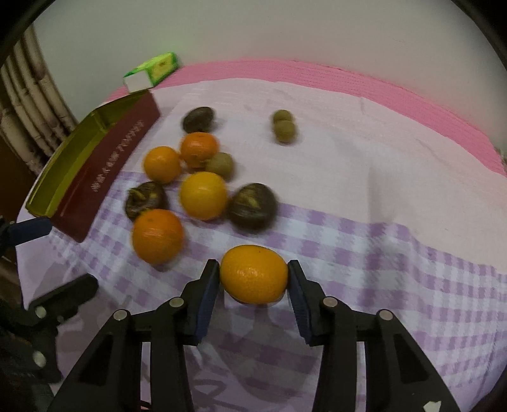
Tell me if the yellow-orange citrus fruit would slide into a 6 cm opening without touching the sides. yes
